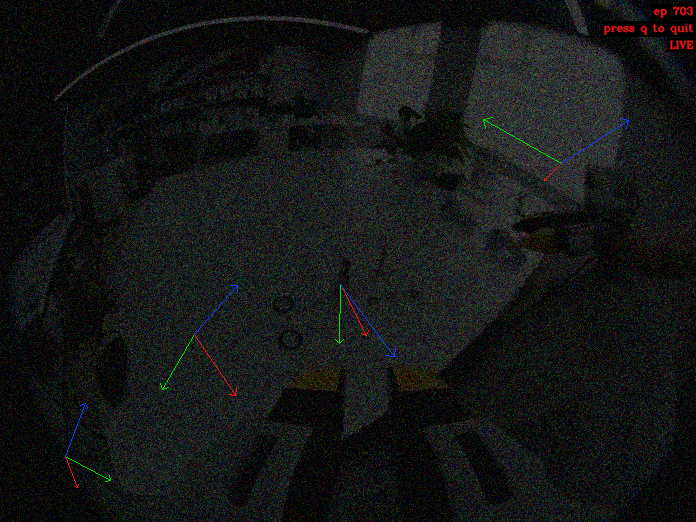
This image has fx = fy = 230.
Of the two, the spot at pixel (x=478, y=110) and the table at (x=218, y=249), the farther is the spot at pixel (x=478, y=110).
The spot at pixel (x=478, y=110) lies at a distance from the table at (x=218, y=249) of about 2874 mm.
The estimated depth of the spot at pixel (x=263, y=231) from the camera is 497 mm.
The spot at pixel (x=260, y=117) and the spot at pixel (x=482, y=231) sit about 3667 mm from each other.
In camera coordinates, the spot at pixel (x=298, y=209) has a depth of 599 mm.
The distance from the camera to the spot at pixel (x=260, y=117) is 2816 mm.
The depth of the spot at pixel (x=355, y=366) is 287 mm.
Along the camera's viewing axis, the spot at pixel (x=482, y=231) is 658 mm out.
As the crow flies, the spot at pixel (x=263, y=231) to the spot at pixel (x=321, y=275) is 201 mm.
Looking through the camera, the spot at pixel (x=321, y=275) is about 412 mm away.
